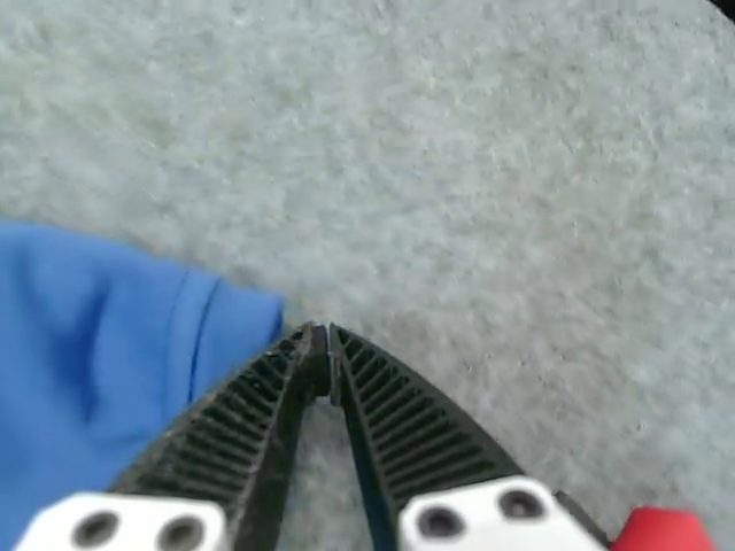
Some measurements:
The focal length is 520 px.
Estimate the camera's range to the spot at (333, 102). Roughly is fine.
0.15 m

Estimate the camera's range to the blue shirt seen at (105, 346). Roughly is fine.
0.12 m

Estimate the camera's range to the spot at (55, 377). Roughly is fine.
0.12 m

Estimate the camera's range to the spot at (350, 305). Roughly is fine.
0.15 m

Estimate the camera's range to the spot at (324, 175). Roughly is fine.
0.15 m

